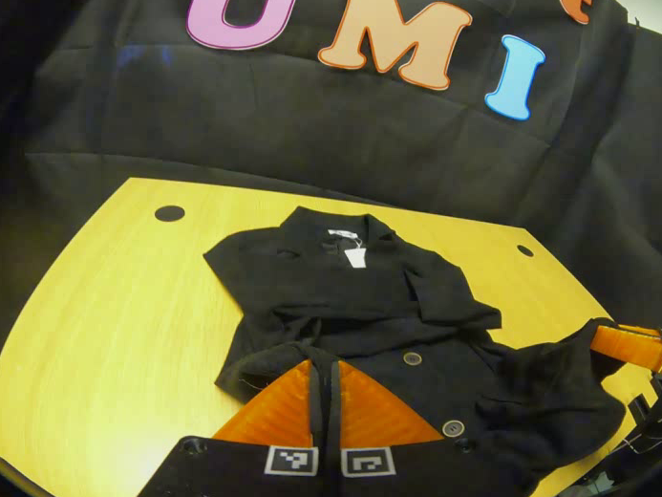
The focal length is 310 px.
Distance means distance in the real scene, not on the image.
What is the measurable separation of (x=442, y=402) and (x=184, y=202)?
1.698ft

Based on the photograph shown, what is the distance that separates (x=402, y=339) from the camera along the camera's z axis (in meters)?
0.297

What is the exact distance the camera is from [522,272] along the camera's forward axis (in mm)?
534

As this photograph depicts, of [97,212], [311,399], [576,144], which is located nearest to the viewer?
[311,399]

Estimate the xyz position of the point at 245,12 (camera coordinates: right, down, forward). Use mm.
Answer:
(-196, -602, 463)

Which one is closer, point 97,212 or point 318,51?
point 97,212

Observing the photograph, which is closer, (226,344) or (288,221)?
(226,344)

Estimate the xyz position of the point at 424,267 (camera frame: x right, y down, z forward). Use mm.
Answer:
(139, 32, 437)

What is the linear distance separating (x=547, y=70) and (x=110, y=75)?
3.934ft

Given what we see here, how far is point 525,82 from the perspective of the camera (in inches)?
23.33

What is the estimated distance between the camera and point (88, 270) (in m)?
0.291

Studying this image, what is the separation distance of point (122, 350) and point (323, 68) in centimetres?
70.0

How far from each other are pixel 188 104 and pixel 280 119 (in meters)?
0.230

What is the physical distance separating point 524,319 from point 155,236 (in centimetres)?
58.3

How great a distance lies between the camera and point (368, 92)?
62.5cm

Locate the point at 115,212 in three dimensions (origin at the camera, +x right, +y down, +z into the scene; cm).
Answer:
(-35.4, -6.2, 40.3)

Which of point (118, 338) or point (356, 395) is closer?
point (356, 395)

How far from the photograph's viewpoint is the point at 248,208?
530 millimetres

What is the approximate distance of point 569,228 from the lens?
0.741 meters

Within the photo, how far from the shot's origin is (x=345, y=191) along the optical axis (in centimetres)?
79.9

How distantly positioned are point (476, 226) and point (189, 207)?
0.639 m

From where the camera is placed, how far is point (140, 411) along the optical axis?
18.4 centimetres

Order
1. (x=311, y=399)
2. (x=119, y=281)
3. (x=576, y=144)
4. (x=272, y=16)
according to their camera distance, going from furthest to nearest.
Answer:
1. (x=576, y=144)
2. (x=272, y=16)
3. (x=119, y=281)
4. (x=311, y=399)
